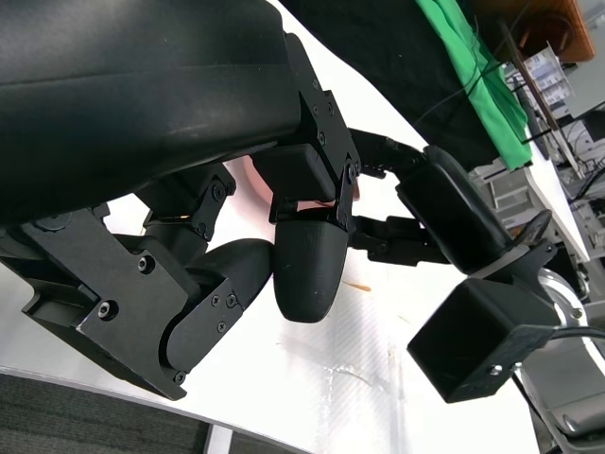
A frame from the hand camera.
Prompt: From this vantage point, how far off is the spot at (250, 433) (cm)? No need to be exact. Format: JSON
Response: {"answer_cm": 25}

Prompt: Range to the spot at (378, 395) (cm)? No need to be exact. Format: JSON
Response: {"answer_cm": 35}

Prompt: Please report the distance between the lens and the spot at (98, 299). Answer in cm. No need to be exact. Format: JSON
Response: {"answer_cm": 8}

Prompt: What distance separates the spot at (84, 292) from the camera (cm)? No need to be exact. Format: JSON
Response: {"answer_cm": 8}

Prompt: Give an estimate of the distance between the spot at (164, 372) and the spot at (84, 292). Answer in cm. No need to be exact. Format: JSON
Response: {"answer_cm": 3}

